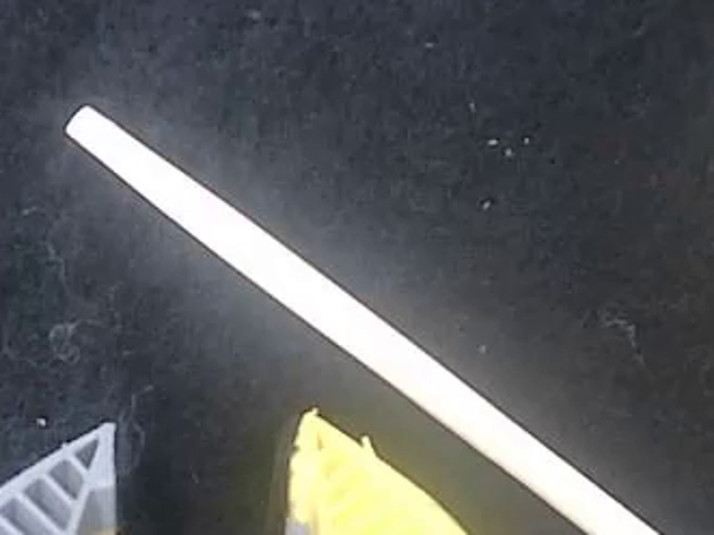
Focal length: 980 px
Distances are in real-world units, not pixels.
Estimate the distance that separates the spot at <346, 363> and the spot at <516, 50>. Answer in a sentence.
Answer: Going straight from the spot at <346, 363> to the spot at <516, 50> covers 4.5 cm.
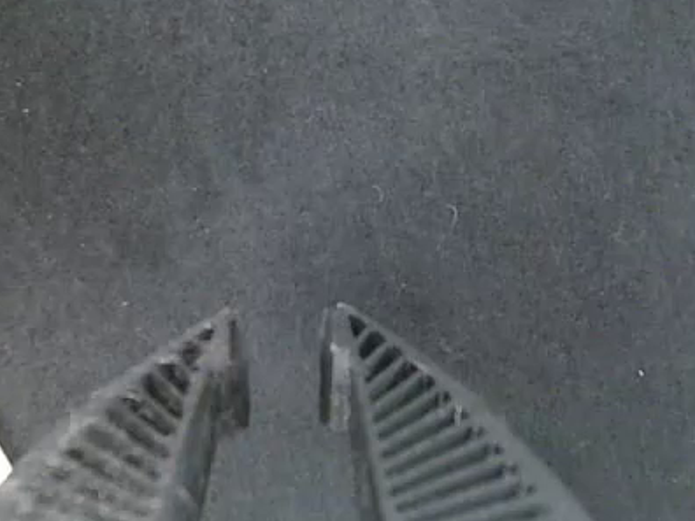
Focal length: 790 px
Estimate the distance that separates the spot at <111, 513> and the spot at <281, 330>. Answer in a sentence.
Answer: Going straight from the spot at <111, 513> to the spot at <281, 330> covers 9.4 cm.
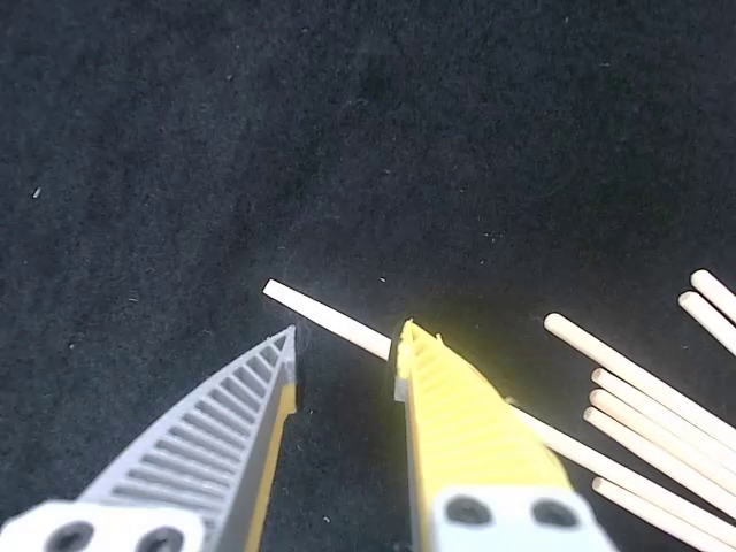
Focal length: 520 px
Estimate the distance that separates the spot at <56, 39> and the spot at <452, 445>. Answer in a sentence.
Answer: Going straight from the spot at <56, 39> to the spot at <452, 445> covers 15.1 cm.
